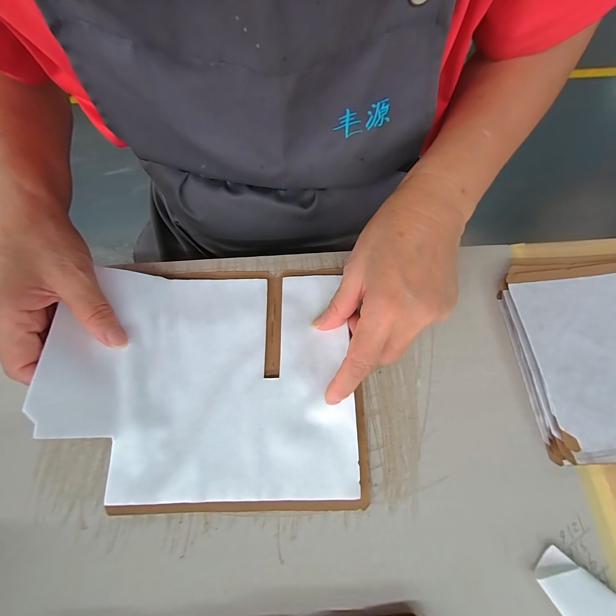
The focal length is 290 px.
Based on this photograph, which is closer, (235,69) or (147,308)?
(235,69)

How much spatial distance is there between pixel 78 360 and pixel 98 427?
52 mm

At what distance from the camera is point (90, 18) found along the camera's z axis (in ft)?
0.497

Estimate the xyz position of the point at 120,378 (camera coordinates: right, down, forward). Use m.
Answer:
(-0.148, 0.055, 0.229)

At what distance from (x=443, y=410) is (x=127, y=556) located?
0.833 ft

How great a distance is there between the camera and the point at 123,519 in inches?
8.28

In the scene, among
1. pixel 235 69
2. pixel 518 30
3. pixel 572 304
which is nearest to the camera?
pixel 235 69

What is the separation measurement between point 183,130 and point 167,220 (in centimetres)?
22.4

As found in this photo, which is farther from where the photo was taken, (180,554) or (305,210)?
(305,210)

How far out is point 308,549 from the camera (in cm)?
20.3

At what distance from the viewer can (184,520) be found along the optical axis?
0.211 meters

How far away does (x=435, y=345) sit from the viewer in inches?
9.81

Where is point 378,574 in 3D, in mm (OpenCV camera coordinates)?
(48, 182, 197)

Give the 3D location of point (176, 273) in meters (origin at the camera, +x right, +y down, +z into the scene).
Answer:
(-0.128, -0.034, 0.282)

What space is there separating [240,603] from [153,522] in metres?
0.081

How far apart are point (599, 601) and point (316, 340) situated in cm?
24.3

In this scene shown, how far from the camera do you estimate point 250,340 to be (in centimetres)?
25.4

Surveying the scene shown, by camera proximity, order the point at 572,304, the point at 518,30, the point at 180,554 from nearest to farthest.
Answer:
the point at 518,30, the point at 180,554, the point at 572,304

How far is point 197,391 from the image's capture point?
0.236 meters

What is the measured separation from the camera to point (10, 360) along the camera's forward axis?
192mm

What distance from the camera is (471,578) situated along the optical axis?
0.196 m

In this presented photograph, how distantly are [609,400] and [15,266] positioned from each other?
434mm

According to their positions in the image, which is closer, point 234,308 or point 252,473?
point 252,473
